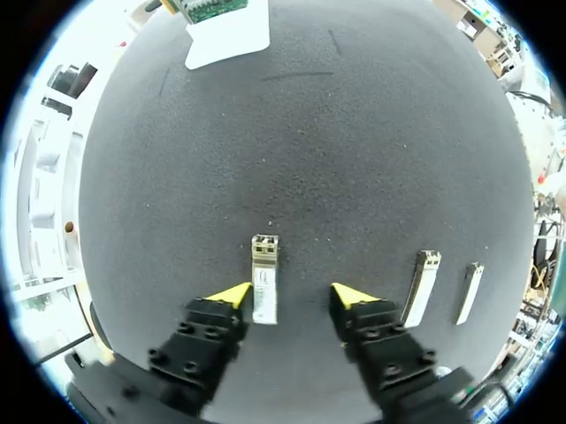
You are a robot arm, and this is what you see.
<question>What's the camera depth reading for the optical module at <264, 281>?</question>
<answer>Approximately 10.2 cm.</answer>
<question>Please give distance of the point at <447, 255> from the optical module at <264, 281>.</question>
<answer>I get 13.2 cm.</answer>
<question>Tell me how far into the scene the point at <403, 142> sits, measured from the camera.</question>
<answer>Depth: 10.4 cm.</answer>
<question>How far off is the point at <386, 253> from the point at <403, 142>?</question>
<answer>7.6 cm or so.</answer>
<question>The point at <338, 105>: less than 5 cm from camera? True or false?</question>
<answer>false</answer>
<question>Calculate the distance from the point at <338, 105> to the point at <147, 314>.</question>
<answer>Approximately 23.6 cm.</answer>
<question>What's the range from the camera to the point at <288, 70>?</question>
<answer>It's 10.9 cm away.</answer>
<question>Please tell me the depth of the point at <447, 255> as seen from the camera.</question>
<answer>Looks like 10.0 cm.</answer>
